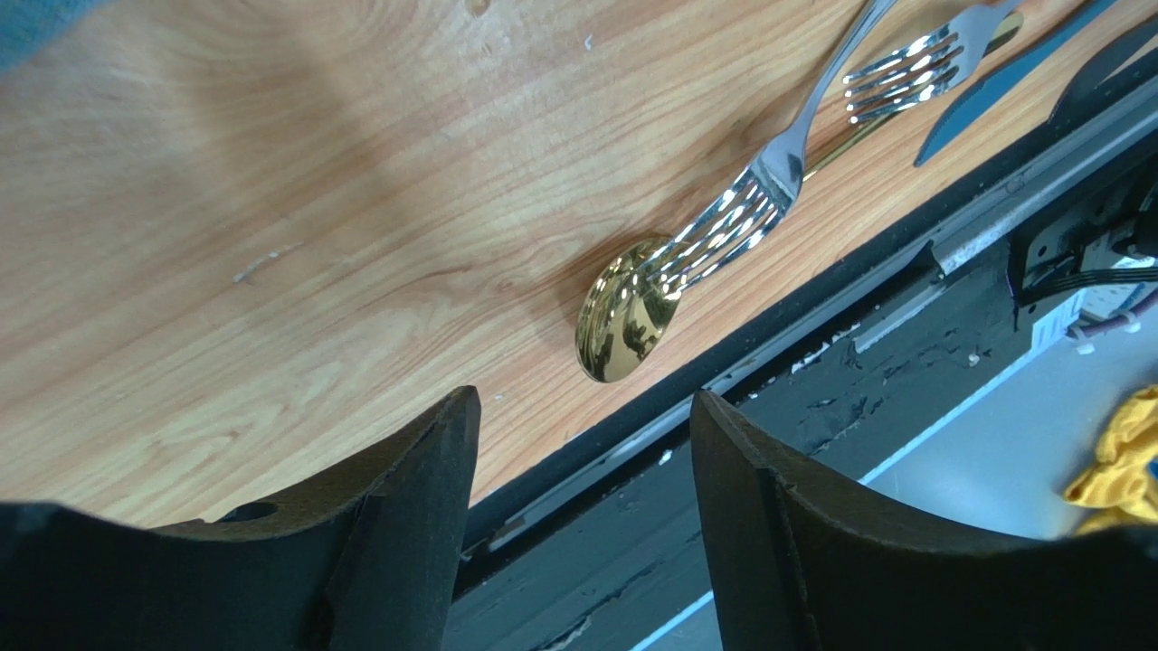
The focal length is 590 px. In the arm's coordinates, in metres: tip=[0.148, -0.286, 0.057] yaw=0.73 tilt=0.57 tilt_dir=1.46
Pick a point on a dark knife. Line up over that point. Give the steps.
Dark knife: pixel (999, 89)
Spot straight below the gripper: (517, 320)
Offset right in the image: about 0.204 m
Offset up in the image: about 0.063 m
Image right, in the arm's axes = (cos(yaw), sin(yaw)) = (cos(0.73), sin(0.73)) = (0.745, 0.667)
Image up, in the arm's axes = (-sin(yaw), cos(yaw)) = (-0.667, 0.745)
Move = offset right * image right + offset up * image up = 0.204 * (0.745, 0.667) + 0.063 * (-0.667, 0.745) = (0.110, 0.183) m
Goal = tip + move = (0.148, -0.286) + (0.110, 0.183) = (0.258, -0.103) m
Length of the move = sqrt(0.110^2 + 0.183^2) = 0.214 m
Already lined up (within 0.02 m)? 0.214 >= 0.02, so no
